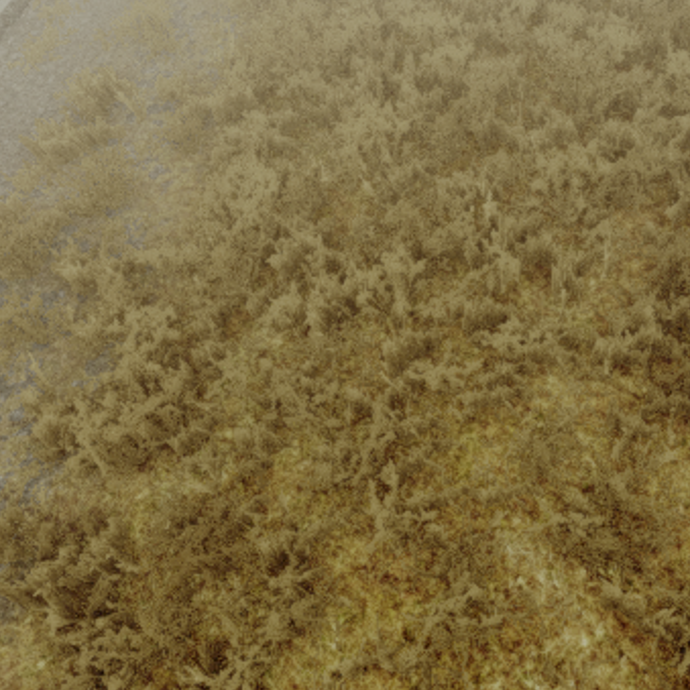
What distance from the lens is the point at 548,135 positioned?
5.62 meters

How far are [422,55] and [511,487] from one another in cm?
426

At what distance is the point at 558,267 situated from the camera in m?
4.70

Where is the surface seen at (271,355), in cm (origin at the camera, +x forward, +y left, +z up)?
(534, 56, -5)

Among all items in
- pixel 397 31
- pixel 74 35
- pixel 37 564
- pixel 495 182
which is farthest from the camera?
pixel 74 35

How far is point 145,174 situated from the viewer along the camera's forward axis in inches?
263

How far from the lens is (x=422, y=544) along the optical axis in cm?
440

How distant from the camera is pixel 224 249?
5227 mm

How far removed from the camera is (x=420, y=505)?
4350 millimetres

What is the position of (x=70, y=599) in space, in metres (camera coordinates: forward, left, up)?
(4.86, 1.80, -1.65)

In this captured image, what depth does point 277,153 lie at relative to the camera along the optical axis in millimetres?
6605

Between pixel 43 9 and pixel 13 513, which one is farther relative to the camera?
pixel 43 9

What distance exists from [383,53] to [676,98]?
123 inches

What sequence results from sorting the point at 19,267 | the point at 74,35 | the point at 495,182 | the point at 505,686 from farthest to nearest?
the point at 74,35 > the point at 19,267 > the point at 495,182 > the point at 505,686

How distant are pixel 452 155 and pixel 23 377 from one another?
3982 mm

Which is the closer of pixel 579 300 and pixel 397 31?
pixel 579 300

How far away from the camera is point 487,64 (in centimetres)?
603

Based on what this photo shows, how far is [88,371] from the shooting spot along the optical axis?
5664mm

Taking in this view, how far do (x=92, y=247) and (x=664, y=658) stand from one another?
5.55m

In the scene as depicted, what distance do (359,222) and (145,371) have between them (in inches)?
82.9

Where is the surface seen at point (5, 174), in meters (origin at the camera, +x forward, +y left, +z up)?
(6.94, 3.47, 1.81)

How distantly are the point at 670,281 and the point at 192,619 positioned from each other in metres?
3.97

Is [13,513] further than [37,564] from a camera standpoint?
Yes
